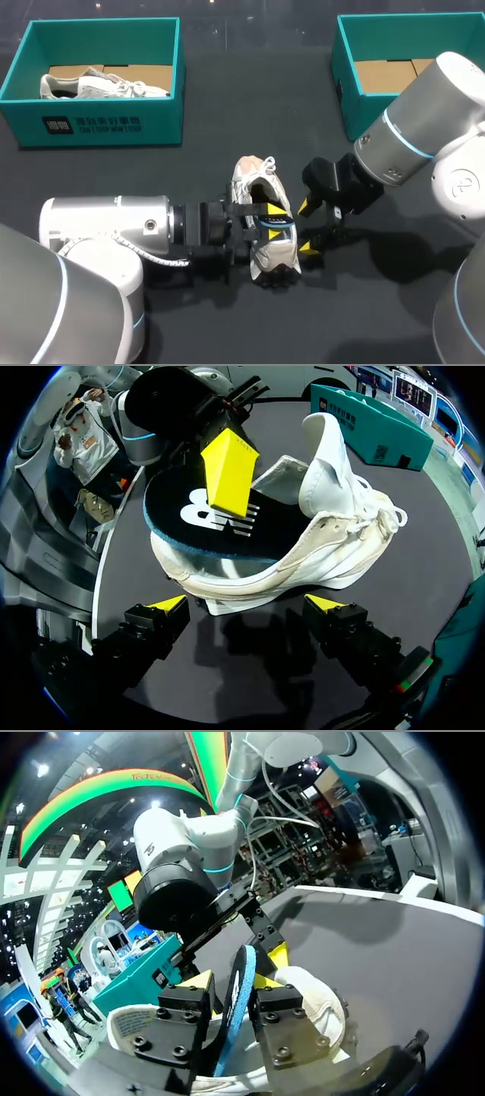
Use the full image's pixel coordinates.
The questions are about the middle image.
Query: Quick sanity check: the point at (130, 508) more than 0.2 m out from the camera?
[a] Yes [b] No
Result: a
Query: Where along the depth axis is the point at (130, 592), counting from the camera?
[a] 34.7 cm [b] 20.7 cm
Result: b
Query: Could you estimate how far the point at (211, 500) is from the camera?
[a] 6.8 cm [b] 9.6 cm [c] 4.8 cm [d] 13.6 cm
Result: a
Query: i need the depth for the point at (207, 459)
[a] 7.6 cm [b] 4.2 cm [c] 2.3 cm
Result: a
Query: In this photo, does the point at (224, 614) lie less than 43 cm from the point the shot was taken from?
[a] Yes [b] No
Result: a
